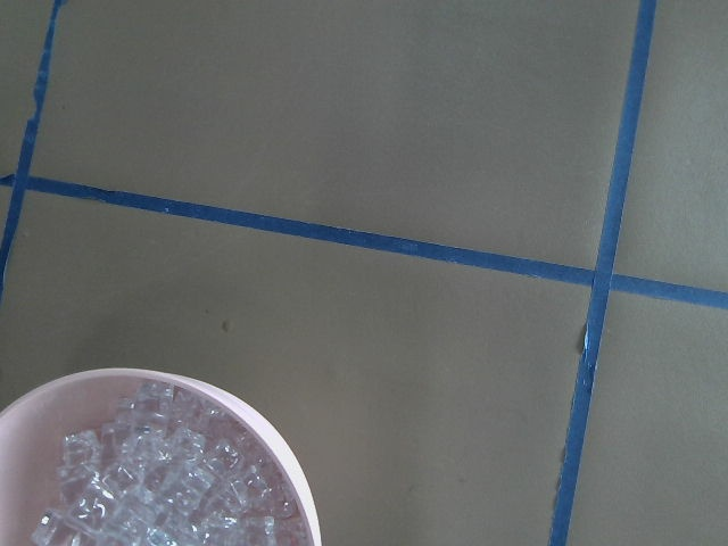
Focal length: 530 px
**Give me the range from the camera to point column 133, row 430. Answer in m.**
I'd estimate 0.313 meters.

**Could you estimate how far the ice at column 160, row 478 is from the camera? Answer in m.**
Roughly 0.308 meters from the viewpoint.

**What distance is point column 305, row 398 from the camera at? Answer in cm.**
Somewhere near 34.6 centimeters.

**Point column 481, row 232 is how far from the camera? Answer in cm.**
Roughly 34.0 centimeters.

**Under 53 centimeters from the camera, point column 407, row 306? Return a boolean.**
true

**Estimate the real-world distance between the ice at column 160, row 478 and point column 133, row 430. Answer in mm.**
Roughly 32 millimeters.

